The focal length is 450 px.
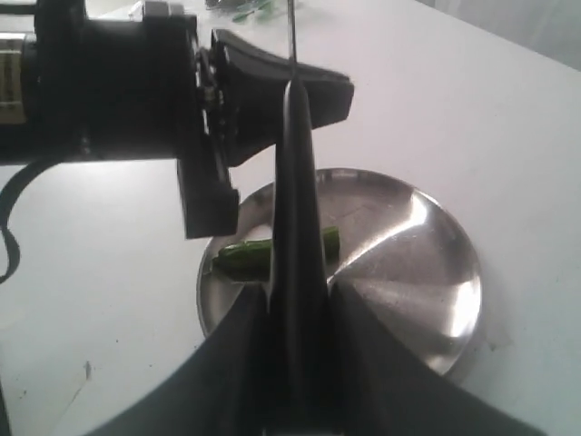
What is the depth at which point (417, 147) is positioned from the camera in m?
0.541

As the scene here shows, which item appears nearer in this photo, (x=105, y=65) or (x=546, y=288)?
(x=105, y=65)

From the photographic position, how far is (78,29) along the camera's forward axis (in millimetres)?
181

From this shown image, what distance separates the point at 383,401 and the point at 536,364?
364mm

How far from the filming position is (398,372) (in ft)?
0.243

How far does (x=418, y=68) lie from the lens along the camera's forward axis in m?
0.653

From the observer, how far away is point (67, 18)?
0.176m

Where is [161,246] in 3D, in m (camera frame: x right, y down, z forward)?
(-0.133, 0.052, 0.466)

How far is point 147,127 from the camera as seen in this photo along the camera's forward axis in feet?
0.648

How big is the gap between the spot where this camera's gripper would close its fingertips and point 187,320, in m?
0.312

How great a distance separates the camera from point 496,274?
419 millimetres

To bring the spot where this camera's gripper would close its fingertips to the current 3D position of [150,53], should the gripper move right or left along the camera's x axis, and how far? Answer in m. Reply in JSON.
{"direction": "left", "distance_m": 0.058}

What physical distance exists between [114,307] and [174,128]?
0.284 m

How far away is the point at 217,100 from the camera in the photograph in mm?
204

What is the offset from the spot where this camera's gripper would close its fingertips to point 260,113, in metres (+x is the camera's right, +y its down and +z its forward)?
(-0.013, -0.071, 0.092)

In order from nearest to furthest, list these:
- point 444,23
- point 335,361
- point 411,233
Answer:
point 335,361, point 411,233, point 444,23

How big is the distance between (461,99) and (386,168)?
171 millimetres

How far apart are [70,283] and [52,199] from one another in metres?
0.131

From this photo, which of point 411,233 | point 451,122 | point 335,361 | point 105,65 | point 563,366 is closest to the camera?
point 335,361

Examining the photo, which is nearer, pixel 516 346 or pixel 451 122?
pixel 516 346

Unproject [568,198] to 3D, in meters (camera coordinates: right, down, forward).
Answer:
(0.292, 0.002, 0.472)

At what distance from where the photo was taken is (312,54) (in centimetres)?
70.0

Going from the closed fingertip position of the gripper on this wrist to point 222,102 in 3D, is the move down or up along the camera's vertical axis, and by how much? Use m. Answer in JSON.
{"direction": "up", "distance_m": 0.075}

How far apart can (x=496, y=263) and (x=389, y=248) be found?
98 mm

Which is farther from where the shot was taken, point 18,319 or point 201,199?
point 18,319

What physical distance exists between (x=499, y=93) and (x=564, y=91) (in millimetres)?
81

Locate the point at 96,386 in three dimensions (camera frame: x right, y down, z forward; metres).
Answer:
(-0.159, 0.157, 0.374)
